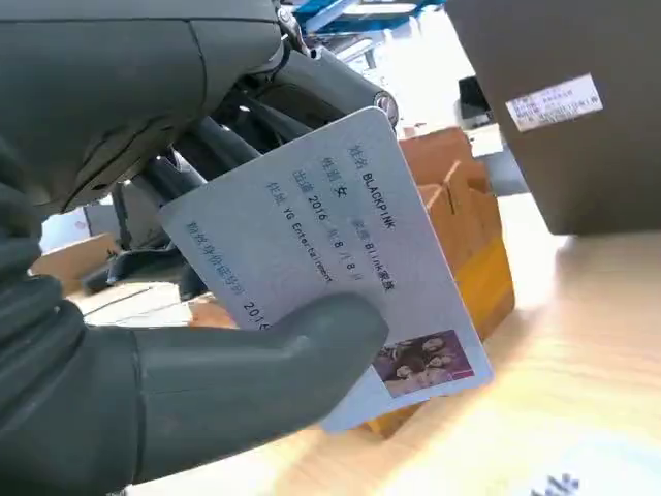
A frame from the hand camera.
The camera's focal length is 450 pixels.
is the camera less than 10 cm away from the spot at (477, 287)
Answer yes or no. no
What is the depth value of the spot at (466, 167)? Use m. 0.289 m
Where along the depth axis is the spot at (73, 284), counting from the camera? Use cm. 125.4 cm
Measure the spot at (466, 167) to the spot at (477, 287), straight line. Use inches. 3.2 in
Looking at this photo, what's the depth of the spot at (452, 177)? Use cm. 27.7 cm
